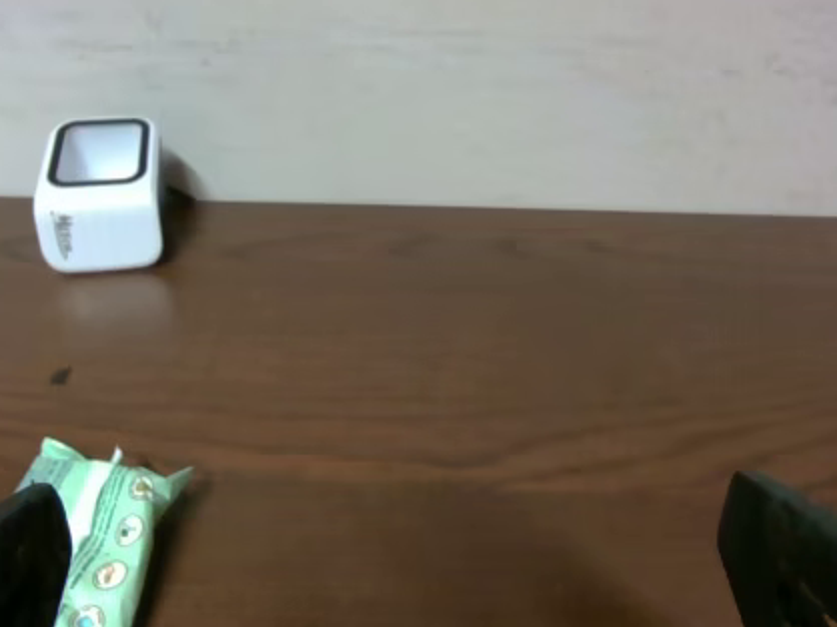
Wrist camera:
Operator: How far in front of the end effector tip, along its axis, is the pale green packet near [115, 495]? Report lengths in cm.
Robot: 13.4 cm along the approach axis.
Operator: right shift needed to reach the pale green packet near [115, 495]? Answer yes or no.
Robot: no
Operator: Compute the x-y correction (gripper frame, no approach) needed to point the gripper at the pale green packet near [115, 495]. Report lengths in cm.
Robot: It's 11.0 cm left and 11.1 cm down.
